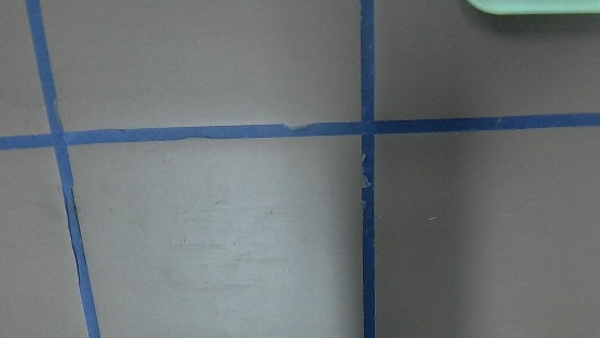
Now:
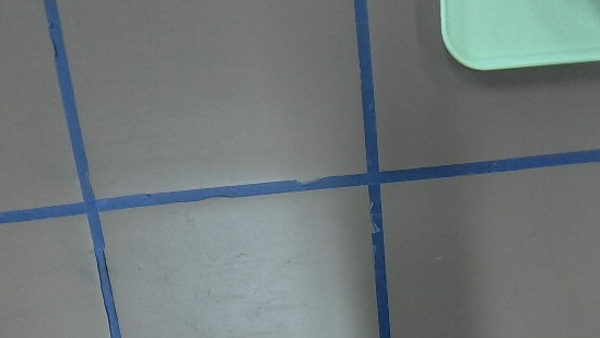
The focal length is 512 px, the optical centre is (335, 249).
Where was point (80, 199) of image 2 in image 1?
[47, 130]
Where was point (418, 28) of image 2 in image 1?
out of view
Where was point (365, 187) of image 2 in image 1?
[358, 137]
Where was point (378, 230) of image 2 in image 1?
[369, 184]
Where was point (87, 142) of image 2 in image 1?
[56, 67]
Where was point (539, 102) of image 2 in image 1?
[552, 55]
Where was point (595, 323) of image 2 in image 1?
[587, 296]
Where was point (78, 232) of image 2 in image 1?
[44, 166]
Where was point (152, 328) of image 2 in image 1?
[123, 274]
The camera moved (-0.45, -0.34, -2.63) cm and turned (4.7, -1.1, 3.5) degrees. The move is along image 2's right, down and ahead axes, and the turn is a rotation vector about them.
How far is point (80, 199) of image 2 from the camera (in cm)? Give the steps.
Match in image 1: (47, 130)
Lens distortion: small
Without the rotation = (47, 130) rotated by (-4.7, 1.1, -3.5) degrees = (58, 191)
Parallax in x = 58 - 80 = -22 px
Pixels from centre = 58 - 335 = -277 px
Depth = (focal length * move right - pixels from centre * move ahead) / parallax = (512 * (-0.45) - (-277) * (-2.63)) / (-22) = (-230.4 - 728.51) / (-22) = -958.91 / (-22) = 43.6 cm
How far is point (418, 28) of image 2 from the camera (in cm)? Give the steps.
Match in image 1: out of view, so can't triangulate
Depth by eye ≈ 39.9 cm
